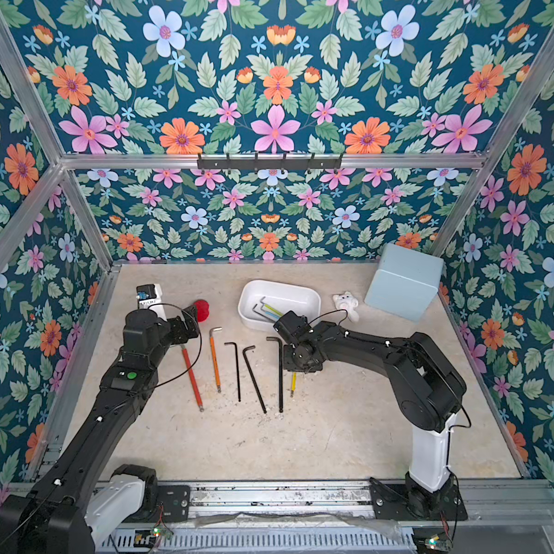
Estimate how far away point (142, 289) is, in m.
0.692
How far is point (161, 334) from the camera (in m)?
0.693
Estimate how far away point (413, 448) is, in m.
0.613
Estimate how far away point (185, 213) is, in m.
1.102
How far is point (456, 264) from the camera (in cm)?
111.7
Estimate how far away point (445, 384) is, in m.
0.529
